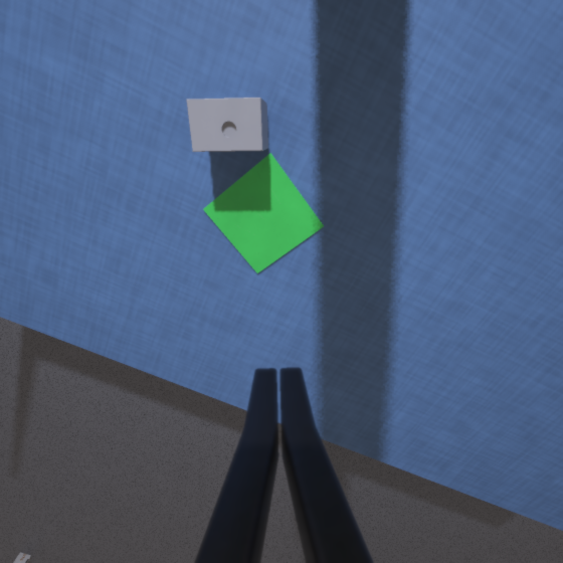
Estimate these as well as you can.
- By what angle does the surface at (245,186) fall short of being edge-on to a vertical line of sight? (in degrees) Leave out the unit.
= 90
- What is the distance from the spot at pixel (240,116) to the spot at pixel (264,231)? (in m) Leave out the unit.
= 0.133
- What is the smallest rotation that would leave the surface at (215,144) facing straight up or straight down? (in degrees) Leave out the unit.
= 0
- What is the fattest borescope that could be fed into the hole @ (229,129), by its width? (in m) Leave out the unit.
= 0.013
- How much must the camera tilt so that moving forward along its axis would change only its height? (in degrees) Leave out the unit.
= 24
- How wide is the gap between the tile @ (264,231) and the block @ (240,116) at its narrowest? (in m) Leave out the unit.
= 0.005
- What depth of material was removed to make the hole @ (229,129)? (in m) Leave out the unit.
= 0.004
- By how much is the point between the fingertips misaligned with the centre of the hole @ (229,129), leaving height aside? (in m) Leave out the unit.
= 0.099
